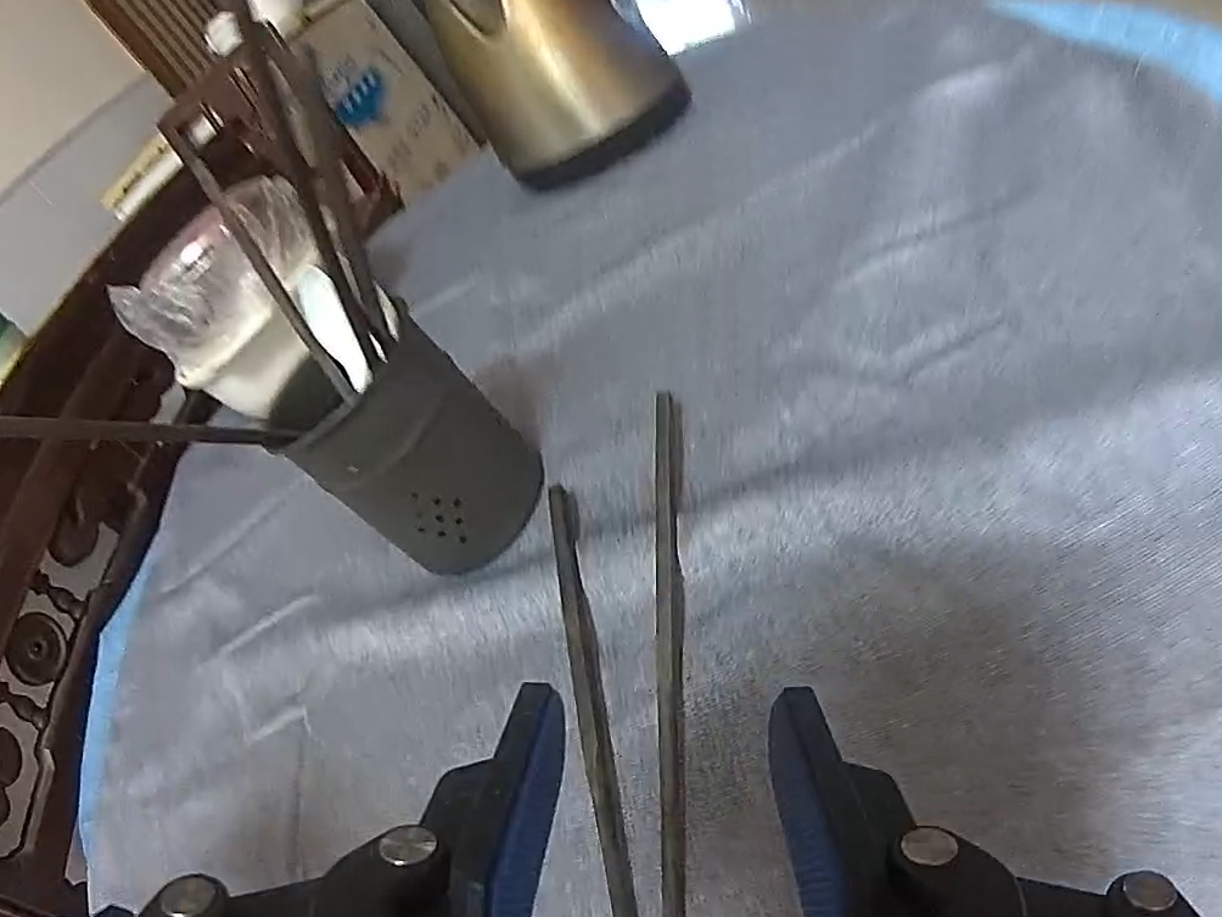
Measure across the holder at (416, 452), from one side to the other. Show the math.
Real span ≈ 7.2 cm
Opposite edges: (367, 525), (487, 398)
Apparent span = √((487 − 367)² + (525 − 398)²) = 175 px
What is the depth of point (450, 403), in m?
0.28
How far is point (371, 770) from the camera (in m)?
0.28
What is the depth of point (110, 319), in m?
0.58
